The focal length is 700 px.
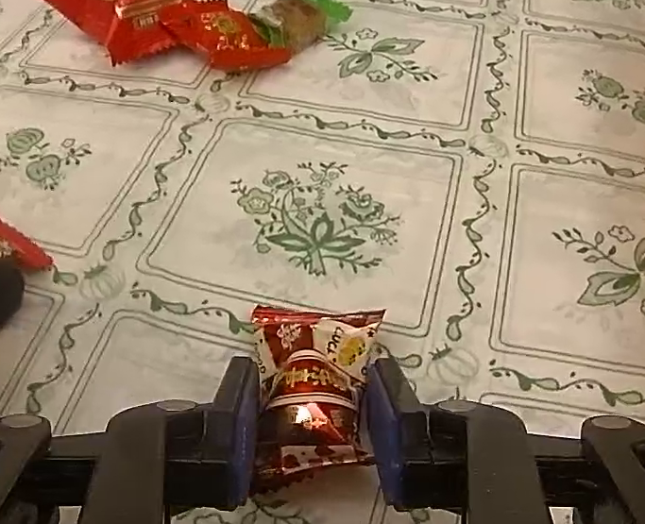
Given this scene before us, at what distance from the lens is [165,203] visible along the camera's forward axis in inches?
8.54

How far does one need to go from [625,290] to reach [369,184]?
85 mm

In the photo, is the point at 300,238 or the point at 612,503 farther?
the point at 300,238

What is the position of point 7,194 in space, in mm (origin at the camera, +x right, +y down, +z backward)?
(-106, -21, -220)

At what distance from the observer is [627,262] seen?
0.650 ft

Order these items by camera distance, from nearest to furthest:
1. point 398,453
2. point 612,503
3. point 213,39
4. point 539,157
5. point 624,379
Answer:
point 612,503 < point 398,453 < point 624,379 < point 539,157 < point 213,39

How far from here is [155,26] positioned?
10.14 inches

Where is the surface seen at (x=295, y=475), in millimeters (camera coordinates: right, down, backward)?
(-5, 43, -138)

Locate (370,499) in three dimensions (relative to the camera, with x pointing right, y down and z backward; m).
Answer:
(0.011, 0.054, -0.156)

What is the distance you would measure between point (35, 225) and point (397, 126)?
125 millimetres

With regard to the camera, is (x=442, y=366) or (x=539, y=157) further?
(x=539, y=157)

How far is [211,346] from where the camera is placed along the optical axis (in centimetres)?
18.3

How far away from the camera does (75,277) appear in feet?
0.65

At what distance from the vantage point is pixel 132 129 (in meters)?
0.24

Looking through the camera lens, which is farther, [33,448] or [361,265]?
[361,265]

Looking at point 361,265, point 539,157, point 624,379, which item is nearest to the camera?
point 624,379

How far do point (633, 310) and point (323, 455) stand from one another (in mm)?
105

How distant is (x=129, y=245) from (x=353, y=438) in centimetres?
10.4

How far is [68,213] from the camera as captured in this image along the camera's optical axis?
8.42 inches

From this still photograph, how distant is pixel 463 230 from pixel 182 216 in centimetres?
8.5

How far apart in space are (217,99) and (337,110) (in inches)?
1.74

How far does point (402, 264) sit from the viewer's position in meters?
0.20

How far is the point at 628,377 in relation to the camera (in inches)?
6.83
